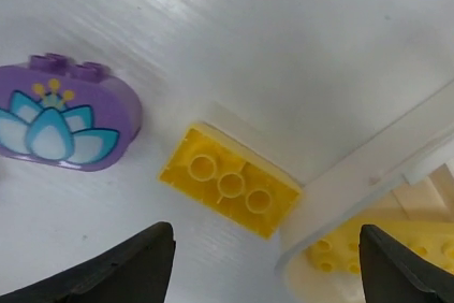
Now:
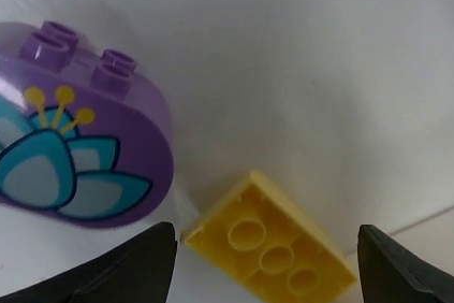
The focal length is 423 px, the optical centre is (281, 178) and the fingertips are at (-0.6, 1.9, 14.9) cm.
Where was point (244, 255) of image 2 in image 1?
[205, 184]
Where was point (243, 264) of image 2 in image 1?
[207, 193]
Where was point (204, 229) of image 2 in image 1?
[169, 167]
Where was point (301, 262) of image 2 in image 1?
[251, 185]
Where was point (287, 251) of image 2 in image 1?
[237, 177]
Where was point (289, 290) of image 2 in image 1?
[250, 210]
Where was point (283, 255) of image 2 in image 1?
[235, 180]
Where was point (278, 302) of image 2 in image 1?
[246, 222]
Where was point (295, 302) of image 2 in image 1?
[259, 220]
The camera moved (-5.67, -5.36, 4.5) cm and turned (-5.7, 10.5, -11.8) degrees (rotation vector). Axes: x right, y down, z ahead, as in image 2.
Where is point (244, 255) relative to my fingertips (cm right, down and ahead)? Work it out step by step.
Same point in image 1: (205, 184)
Lens distortion: small
With the camera's turn undone = (205, 184) rotated by (5.7, -10.5, 11.8) degrees = (126, 116)
Disparity in y = 116 − 255 = -139 px
Pixels from centre = 116 − 178 = -62 px
Depth = (focal length × move down − pixels from centre × move ahead) / disparity = (423 × (-5.36) − (-62) × 4.5) / (-139) = (-2267.28 − (-279)) / (-139) = -1988.28 / (-139) = 14.3 cm
Right of the camera = (x − centre x) × depth / focal length = (244 − 281) × 14.3 / 423 = -1.3 cm
Down from the camera = (y − centre y) × depth / focal length = (255 − 178) × 14.3 / 423 = 2.6 cm
Offset = (right, down, depth) − fingertips = (-1.3, 2.6, 14.3) − (-0.6, 1.9, 14.9) = (-0.7, 0.7, -0.6) cm
Between the fingers? yes
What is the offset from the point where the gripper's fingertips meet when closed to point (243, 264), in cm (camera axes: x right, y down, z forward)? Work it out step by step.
Same point in image 1: (207, 193)
Lens distortion: small
With the camera's turn undone = (207, 193) rotated by (5.7, -10.5, 11.8) degrees = (126, 126)
Disparity in y = 126 − 264 = -138 px
Pixels from centre = 126 − 178 = -52 px
Depth = (focal length × move down − pixels from centre × move ahead) / disparity = (423 × (-5.36) − (-52) × 4.5) / (-138) = (-2267.28 − (-234)) / (-138) = -2033.28 / (-138) = 14.7 cm
Right of the camera = (x − centre x) × depth / focal length = (243 − 281) × 14.7 / 423 = -1.3 cm
Down from the camera = (y − centre y) × depth / focal length = (264 − 178) × 14.7 / 423 = 3.0 cm
Offset = (right, down, depth) − fingertips = (-1.3, 3.0, 14.7) − (-0.6, 1.9, 14.9) = (-0.7, 1.1, -0.2) cm
Between the fingers? yes
